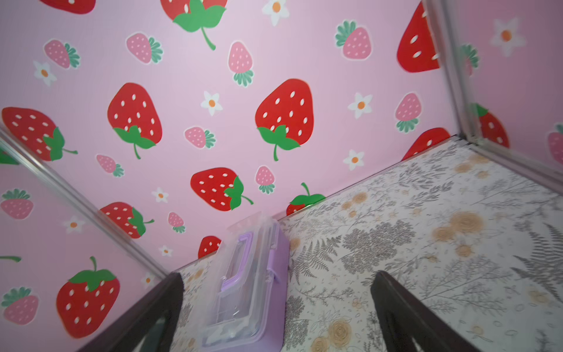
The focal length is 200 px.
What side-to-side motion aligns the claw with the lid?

8.9 cm to the left.

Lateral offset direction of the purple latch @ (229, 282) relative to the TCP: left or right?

Left.

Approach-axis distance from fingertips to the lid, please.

About 14.6 cm.

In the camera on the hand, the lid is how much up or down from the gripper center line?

29.4 cm down.

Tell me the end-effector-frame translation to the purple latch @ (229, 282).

9.3 cm to the left, 27.0 cm down, 19.4 cm forward.

